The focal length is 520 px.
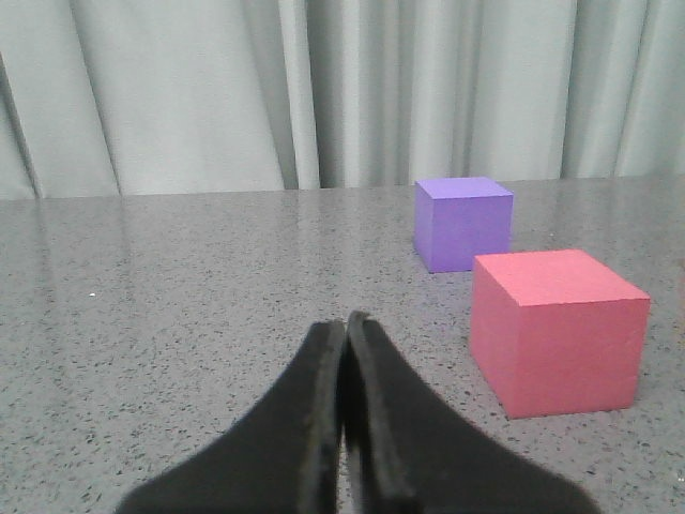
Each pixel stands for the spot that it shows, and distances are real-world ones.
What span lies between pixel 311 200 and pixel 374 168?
0.117 m

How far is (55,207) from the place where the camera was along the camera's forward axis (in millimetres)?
601

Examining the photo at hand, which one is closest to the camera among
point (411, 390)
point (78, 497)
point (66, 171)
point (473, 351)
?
point (411, 390)

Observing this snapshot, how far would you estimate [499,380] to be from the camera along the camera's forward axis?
10.14 inches

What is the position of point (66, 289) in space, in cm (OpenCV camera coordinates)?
(-20.4, 4.2, 39.1)

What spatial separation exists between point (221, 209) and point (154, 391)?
32.6 centimetres

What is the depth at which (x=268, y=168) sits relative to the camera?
25.53 inches

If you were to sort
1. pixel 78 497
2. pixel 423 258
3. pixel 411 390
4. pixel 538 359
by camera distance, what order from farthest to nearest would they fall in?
pixel 423 258, pixel 538 359, pixel 78 497, pixel 411 390

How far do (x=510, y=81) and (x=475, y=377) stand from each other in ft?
1.529

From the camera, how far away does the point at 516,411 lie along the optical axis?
245 millimetres

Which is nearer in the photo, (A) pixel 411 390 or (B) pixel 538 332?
(A) pixel 411 390

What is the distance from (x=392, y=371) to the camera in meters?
0.092

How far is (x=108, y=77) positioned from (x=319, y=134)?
25.2 cm

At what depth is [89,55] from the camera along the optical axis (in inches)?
23.60

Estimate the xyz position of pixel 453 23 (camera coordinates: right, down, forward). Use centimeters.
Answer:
(12.6, -24.2, 60.8)

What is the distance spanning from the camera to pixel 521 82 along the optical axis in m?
0.638

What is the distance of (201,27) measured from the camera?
0.593 metres

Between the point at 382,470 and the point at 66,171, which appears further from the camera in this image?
the point at 66,171

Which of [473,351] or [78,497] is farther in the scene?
[473,351]

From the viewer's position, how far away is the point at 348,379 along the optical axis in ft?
0.353

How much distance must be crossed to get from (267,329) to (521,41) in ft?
1.591

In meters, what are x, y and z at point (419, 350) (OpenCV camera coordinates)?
(0.044, 0.068, 0.303)

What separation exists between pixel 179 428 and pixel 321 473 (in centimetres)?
20.2
